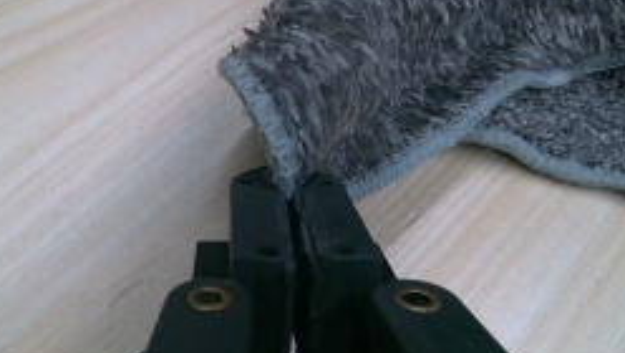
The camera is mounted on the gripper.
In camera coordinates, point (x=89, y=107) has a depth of 144 millimeters.
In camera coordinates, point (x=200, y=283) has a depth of 74 millimeters.
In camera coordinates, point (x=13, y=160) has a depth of 131 millimeters.
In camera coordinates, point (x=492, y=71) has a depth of 161 millimeters.
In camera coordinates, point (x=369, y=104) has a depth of 125 millimeters.
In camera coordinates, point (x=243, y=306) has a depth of 70 millimeters.
